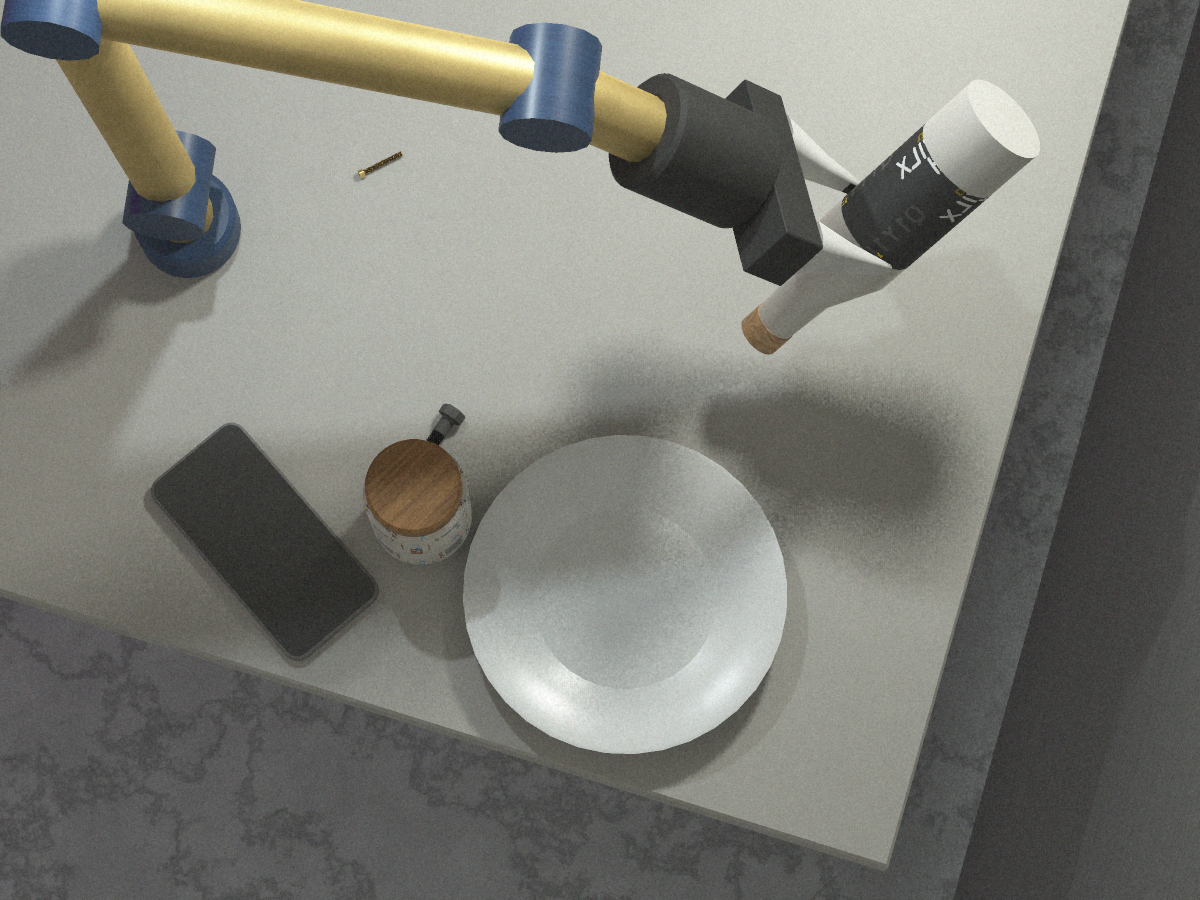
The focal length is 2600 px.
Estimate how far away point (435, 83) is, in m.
1.457
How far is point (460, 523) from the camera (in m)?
1.684
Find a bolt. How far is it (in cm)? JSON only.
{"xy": [445, 423], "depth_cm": 174.9}
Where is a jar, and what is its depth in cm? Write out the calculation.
Pixel: (417, 501)
Opposite edges: (369, 517), (466, 485)
Apparent size = √((466 − 369)² + (517 − 485)²) = 102 px
True size ≈ 6.5 cm
Depth = focal length × true size ÷ apparent size = 2600 × 6.5 ÷ 102 = 165.7 cm
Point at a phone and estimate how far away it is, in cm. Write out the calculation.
Pixel: (265, 541)
Opposite edges: (189, 452), (340, 629)
Apparent size = √((340 − 189)² + (629 − 452)²) = 233 px
True size ≈ 15.9 cm
Depth = focal length × true size ÷ apparent size = 2600 × 15.9 ÷ 233 = 177.4 cm
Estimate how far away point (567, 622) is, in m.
1.726
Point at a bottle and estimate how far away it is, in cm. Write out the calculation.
Pixel: (908, 204)
Opposite edges: (748, 341), (1018, 106)
Apparent size = √((1018 − 748)² + (341 − 106)²) = 358 px
True size ≈ 23.6 cm
Depth = focal length × true size ÷ apparent size = 2600 × 23.6 ÷ 358 = 171.4 cm
